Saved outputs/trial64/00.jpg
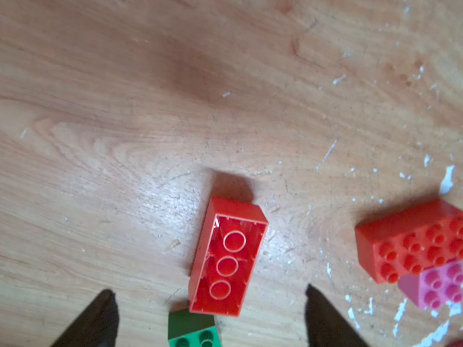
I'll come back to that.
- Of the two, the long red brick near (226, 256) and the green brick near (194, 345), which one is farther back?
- The green brick.
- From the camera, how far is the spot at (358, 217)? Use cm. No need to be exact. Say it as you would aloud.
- Nineteen centimetres.
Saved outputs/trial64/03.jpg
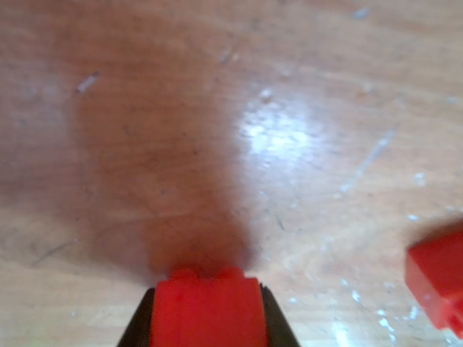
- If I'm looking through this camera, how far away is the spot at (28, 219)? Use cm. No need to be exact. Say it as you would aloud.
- Seven centimetres.
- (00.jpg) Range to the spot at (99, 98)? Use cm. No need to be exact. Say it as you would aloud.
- Thirteen centimetres.
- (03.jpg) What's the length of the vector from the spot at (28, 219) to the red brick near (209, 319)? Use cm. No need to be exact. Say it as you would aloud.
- Six centimetres.
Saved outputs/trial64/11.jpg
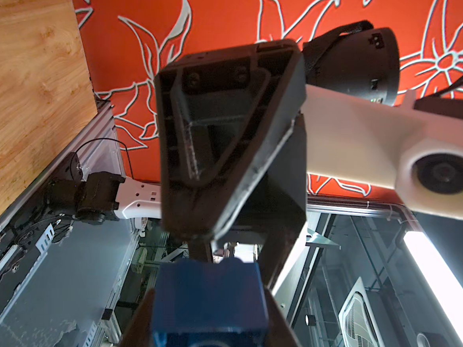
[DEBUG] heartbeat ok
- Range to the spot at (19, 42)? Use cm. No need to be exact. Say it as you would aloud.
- Thirty-eight centimetres.
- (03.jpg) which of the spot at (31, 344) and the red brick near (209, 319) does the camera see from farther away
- The spot at (31, 344).
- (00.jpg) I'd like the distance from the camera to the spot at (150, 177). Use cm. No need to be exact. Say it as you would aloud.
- Fifteen centimetres.
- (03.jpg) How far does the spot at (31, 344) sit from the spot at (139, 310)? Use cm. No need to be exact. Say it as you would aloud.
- Seven centimetres.
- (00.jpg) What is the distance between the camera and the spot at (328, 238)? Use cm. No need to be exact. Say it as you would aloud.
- Twenty centimetres.
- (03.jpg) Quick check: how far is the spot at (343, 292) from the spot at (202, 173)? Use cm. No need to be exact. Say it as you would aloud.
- Ten centimetres.
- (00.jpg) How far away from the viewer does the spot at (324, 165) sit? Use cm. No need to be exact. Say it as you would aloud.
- Seventeen centimetres.
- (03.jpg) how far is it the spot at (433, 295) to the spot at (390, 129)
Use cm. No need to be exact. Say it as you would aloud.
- Seven centimetres.
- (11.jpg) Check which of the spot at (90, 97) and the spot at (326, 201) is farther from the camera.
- The spot at (326, 201).
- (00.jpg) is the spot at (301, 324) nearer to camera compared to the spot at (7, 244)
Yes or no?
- No.
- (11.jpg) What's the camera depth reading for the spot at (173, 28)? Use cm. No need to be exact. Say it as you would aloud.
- Sixty-two centimetres.
